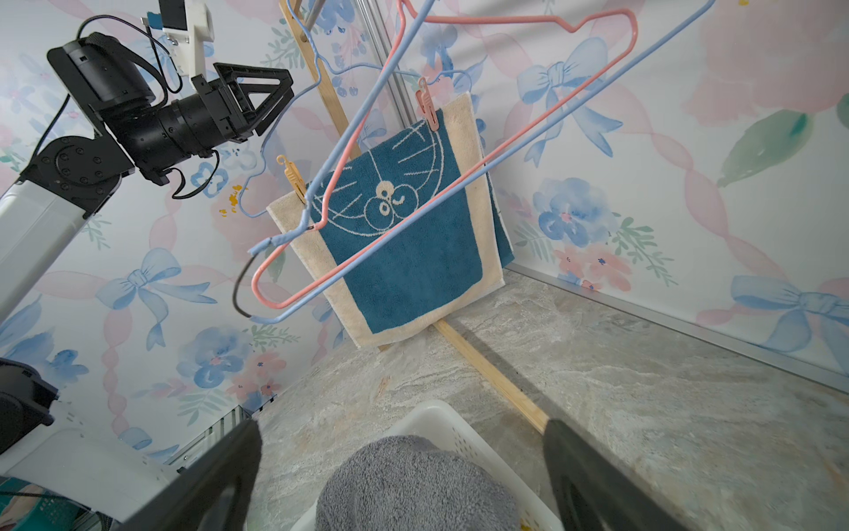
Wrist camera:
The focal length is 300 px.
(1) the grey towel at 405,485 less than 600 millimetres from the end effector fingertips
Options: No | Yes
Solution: Yes
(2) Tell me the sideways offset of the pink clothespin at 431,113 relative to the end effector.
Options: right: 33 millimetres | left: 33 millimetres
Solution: right: 33 millimetres
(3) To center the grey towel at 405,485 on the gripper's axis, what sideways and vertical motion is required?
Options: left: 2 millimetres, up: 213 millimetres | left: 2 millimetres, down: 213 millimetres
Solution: left: 2 millimetres, down: 213 millimetres
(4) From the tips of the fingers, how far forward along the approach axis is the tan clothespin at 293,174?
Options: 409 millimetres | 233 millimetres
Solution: 409 millimetres
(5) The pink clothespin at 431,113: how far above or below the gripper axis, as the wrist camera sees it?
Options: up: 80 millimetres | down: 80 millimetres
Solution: up: 80 millimetres
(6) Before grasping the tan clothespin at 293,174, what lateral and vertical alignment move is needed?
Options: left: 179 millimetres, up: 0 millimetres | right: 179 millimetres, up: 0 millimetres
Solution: left: 179 millimetres, up: 0 millimetres
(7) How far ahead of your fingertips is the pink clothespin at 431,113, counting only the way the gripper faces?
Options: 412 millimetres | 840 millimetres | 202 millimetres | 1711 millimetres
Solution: 412 millimetres
